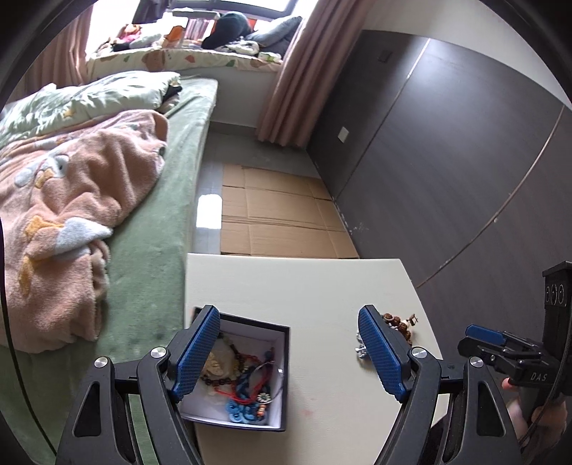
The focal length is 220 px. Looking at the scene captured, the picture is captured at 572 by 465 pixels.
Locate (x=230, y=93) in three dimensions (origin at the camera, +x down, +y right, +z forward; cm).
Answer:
(-110.6, -40.9, 124.0)

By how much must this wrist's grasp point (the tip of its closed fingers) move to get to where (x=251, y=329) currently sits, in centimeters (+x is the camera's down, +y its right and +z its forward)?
(5.4, -3.9, 9.9)

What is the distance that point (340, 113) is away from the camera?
126.1cm

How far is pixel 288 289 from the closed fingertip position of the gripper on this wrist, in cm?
19.8

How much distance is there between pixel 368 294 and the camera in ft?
1.22

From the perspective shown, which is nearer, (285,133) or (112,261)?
(112,261)

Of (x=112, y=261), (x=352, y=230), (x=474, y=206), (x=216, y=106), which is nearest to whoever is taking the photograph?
(x=112, y=261)

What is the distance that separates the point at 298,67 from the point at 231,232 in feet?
3.77

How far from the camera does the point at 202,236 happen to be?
2.851 feet

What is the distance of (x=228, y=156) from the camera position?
51.67 inches

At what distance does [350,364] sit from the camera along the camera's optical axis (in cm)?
27.8

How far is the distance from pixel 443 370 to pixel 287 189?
1.28 meters

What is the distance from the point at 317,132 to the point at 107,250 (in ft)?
5.50

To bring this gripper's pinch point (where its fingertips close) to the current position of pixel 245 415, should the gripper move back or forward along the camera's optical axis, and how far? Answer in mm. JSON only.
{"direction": "forward", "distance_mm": 48}

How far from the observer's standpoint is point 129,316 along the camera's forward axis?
213 millimetres

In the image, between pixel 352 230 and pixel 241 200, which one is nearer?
pixel 241 200

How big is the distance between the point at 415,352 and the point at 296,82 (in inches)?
61.55

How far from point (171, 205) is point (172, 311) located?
0.20 m

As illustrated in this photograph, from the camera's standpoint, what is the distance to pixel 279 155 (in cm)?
152.2

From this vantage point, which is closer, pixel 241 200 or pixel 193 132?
pixel 193 132

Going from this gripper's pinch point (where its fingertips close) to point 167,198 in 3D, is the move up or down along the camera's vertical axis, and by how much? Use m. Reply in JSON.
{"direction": "up", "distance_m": 0.127}

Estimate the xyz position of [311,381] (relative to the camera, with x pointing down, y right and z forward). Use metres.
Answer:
(0.171, 0.030, 0.246)

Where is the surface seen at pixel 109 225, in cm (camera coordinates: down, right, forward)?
(-3.6, -26.7, 24.8)

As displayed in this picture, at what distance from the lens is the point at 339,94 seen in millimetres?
1260

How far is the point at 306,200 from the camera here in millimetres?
1272

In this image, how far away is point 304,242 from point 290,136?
0.94 m

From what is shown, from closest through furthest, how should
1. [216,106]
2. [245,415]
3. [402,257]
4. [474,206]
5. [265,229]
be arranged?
1. [245,415]
2. [474,206]
3. [402,257]
4. [265,229]
5. [216,106]
